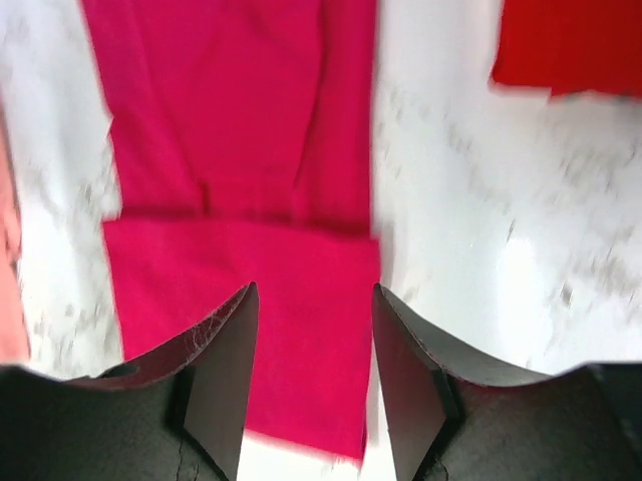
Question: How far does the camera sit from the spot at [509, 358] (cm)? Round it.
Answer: 28 cm

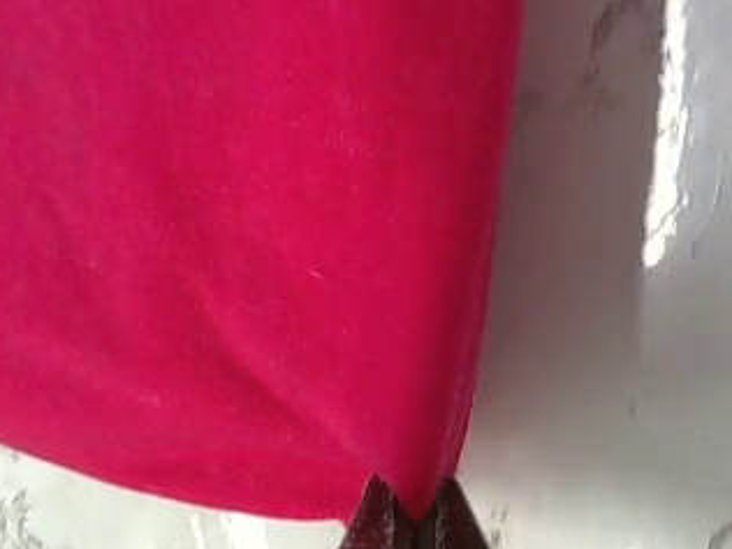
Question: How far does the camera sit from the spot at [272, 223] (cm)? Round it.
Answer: 16 cm

